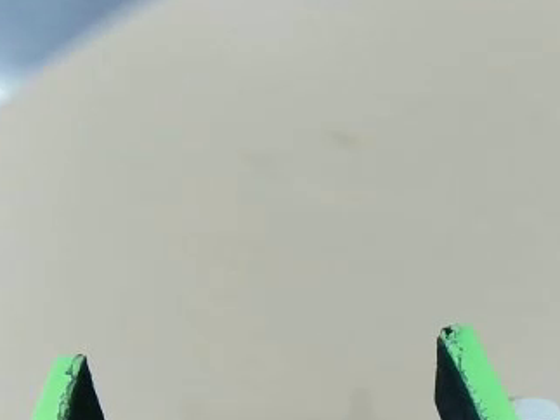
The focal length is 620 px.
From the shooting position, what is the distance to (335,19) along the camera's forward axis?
1.446 ft

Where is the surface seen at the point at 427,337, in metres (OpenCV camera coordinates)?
(0.088, 0.076, 0.361)

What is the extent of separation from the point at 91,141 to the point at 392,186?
232mm

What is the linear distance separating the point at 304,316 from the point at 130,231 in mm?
140

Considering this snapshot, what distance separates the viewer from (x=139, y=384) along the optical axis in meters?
0.400

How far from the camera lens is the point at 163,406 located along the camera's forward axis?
39.1 cm

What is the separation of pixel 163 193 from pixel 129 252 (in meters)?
0.048

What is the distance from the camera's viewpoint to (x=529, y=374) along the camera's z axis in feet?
1.109

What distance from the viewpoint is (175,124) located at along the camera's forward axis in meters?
0.450

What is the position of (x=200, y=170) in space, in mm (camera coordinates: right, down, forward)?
(-56, -27, 434)

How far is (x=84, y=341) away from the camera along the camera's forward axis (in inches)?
16.52

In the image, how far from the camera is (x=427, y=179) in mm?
390

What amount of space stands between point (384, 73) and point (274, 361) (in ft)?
0.675

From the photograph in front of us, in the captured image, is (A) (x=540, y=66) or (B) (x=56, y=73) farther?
(B) (x=56, y=73)

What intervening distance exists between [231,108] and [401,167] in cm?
13.0

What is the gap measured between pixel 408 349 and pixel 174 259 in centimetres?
16.7

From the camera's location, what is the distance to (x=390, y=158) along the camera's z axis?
40.0 centimetres

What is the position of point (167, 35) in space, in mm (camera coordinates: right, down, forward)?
(-90, -137, 476)

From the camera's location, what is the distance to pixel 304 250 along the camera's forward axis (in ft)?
1.305

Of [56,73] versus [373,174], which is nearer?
[373,174]
